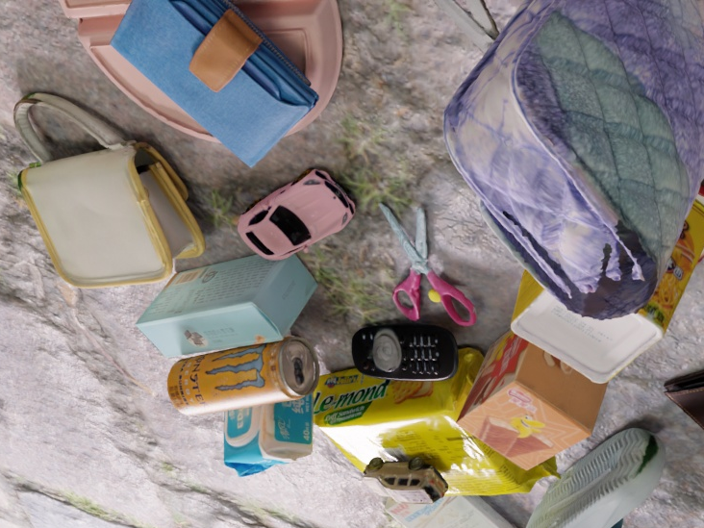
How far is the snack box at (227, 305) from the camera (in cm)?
83.2
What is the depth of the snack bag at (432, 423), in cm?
87.8
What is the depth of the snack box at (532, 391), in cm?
72.9
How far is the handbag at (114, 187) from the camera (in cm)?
79.2
